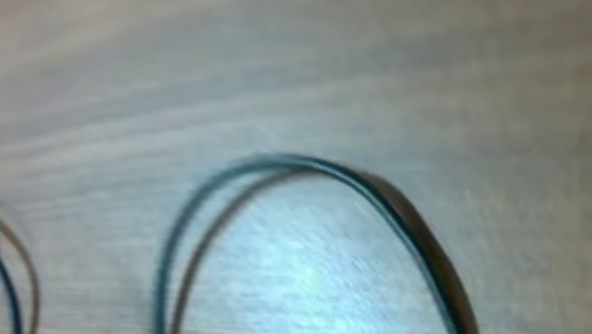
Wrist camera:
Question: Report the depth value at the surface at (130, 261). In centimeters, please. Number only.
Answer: 34.7

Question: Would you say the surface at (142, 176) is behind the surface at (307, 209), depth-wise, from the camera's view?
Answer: Yes.

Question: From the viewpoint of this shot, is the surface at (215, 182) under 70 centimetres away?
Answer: Yes.

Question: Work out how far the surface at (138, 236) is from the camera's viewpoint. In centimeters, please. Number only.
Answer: 34.9

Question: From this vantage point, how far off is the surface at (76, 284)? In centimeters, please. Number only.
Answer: 37.0

